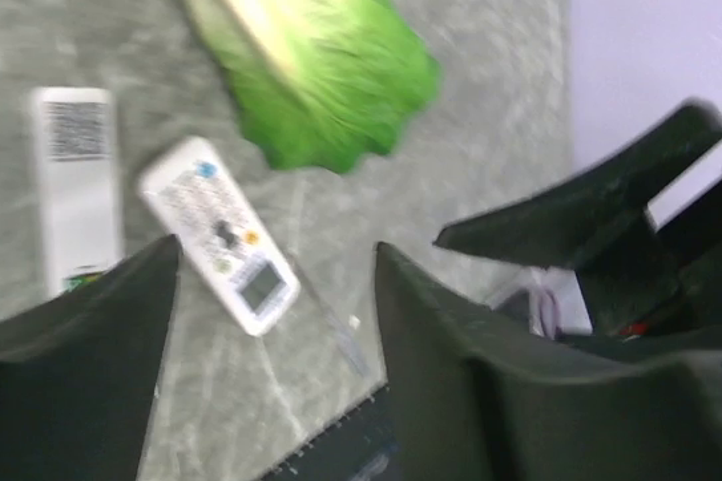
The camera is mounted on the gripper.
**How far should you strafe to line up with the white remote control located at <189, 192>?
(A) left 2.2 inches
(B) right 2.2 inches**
A

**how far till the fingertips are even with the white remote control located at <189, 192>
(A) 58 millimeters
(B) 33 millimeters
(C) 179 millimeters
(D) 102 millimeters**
D

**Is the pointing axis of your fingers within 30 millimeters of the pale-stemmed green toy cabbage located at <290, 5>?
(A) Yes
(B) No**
A

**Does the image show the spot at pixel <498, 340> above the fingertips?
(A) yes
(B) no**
B

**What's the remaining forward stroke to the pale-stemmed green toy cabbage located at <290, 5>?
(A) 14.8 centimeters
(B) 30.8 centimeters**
A

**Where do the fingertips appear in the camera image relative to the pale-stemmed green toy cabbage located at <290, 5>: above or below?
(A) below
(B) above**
A

